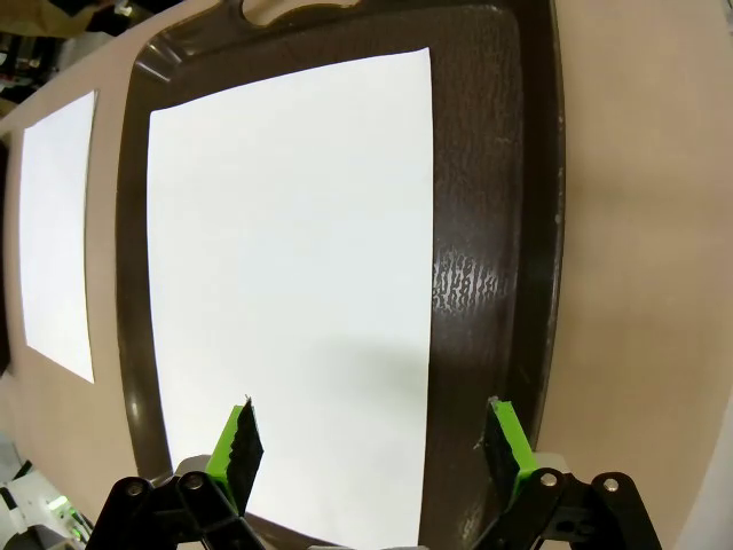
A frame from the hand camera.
At what distance from the camera does the point at (672, 182) appear? about 14.4 cm
The point at (448, 423) is how far from the camera? about 20.1 cm
what depth is the point at (632, 126) at about 14.9 cm
